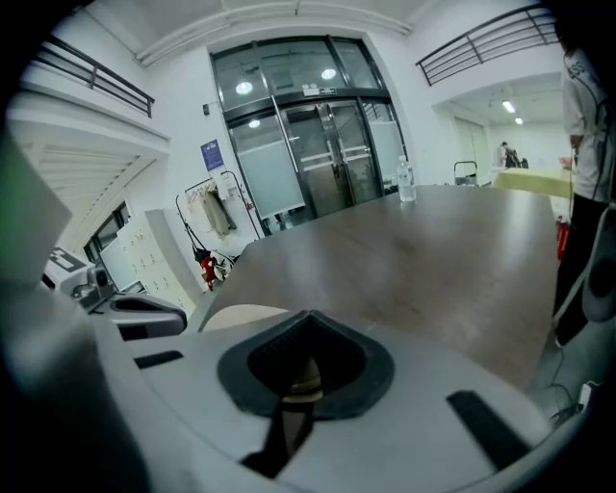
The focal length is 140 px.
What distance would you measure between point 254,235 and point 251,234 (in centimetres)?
5.0

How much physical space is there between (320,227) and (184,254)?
2893 millimetres

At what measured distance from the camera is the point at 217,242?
2.153 m

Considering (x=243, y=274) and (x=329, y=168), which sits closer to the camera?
(x=243, y=274)

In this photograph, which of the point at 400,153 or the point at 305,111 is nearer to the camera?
the point at 305,111

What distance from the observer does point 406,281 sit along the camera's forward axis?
0.184 meters

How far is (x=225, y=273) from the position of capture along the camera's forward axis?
1.977m

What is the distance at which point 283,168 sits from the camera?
2398mm

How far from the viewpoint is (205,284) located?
2443 millimetres

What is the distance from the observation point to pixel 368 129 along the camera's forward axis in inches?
90.90

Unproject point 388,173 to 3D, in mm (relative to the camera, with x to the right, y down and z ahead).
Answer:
(1696, -1512, 2731)

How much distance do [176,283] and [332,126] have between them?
395.5cm

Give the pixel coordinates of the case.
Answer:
(237, 317)

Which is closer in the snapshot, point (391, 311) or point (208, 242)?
point (391, 311)

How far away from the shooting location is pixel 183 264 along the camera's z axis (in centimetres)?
216.6

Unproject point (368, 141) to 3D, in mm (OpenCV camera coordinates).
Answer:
(1170, -2058, 2435)

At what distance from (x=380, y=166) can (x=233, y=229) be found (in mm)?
3097

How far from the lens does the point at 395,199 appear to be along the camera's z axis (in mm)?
640
